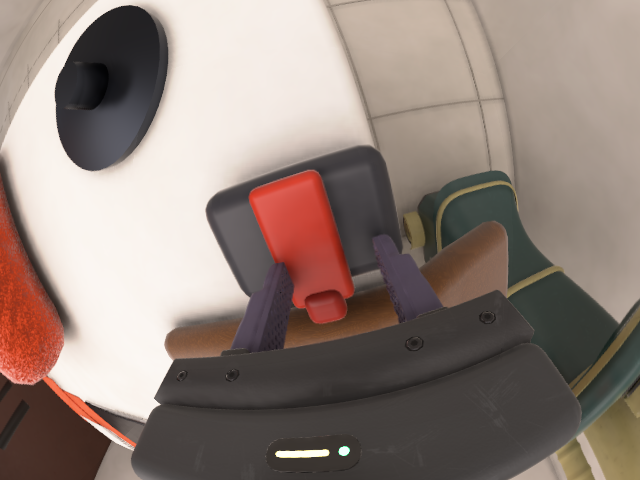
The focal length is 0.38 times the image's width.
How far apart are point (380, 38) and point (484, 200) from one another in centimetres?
69.9

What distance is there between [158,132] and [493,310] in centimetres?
25.5

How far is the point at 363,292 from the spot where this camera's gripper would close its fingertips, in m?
0.081

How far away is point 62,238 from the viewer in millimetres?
219

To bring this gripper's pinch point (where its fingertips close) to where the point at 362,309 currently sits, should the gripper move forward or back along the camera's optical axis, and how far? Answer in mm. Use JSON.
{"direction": "forward", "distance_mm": 50}

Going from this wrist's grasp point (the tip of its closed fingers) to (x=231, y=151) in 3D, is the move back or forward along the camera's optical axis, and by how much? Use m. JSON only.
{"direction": "forward", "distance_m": 0.032}

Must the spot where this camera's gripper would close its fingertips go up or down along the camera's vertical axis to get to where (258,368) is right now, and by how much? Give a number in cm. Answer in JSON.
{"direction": "down", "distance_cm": 2.1}

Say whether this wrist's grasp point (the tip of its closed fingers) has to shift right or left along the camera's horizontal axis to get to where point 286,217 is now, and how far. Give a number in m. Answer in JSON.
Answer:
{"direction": "left", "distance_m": 0.026}

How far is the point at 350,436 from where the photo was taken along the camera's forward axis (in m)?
0.036

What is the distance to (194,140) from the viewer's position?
179mm

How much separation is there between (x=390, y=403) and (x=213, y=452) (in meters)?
0.041

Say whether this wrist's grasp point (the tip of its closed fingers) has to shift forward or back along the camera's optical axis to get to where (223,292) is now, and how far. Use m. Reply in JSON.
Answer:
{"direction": "forward", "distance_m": 0.088}

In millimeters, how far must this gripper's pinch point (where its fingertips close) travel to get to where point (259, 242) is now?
49

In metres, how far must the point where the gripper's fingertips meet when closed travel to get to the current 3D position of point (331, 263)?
0.000

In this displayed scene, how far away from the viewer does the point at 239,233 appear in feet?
0.510

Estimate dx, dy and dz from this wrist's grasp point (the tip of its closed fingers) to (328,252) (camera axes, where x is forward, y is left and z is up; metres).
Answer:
(-0.003, 0.002, 0.007)

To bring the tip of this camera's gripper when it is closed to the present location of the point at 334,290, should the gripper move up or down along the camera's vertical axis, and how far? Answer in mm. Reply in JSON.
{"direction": "down", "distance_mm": 19}

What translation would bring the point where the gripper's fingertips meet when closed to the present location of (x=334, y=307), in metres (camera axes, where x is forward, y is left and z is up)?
(0.007, -0.002, -0.030)

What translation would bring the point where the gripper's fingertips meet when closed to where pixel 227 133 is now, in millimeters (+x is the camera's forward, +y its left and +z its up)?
(26, 83, 101)

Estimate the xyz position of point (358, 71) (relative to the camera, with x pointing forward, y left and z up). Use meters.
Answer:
(0.748, -0.142, 0.620)
